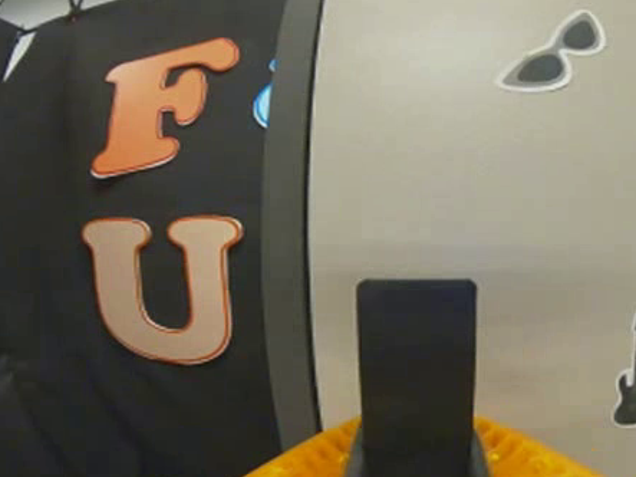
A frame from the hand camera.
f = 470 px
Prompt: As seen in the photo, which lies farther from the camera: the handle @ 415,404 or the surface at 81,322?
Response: I think the surface at 81,322.

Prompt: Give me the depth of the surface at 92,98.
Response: Maybe 81.8 centimetres.

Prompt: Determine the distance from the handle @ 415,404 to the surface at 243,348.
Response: It comes to 68.0 centimetres.

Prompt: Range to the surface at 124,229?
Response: Depth: 79.1 centimetres.

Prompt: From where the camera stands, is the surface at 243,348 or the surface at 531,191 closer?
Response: That would be the surface at 531,191.

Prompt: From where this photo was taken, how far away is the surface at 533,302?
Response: It's 16.9 centimetres away.

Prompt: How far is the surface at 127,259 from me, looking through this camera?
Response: I'd estimate 79.0 centimetres.

